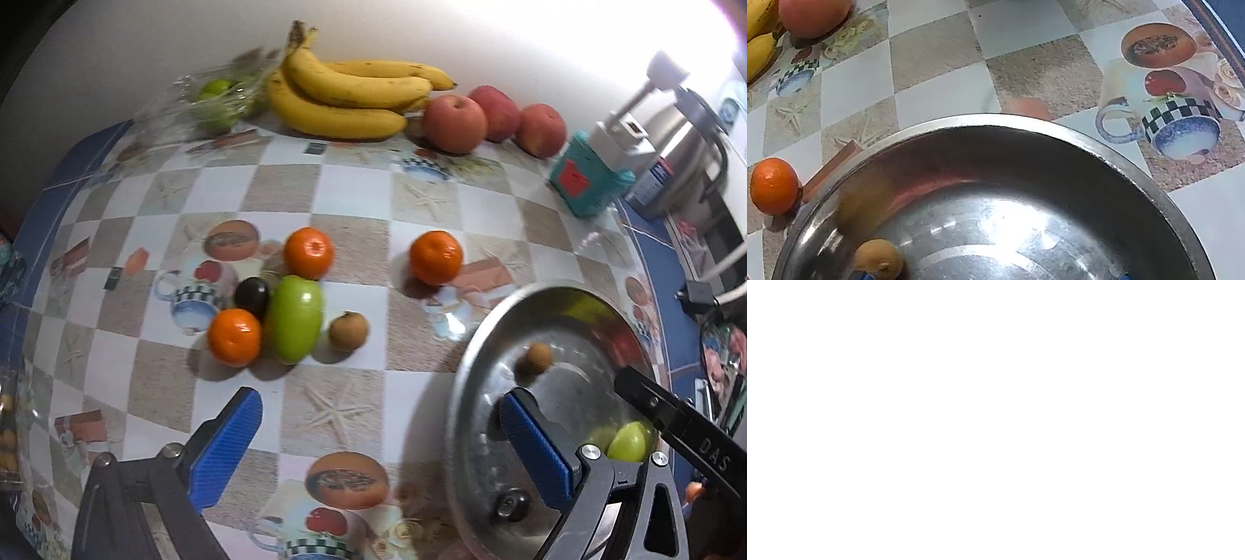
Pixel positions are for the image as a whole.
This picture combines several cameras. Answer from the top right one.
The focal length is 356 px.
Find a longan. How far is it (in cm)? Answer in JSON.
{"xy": [879, 261], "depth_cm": 18.0}
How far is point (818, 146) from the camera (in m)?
0.243
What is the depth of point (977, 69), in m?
0.229
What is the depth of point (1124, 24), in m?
0.218
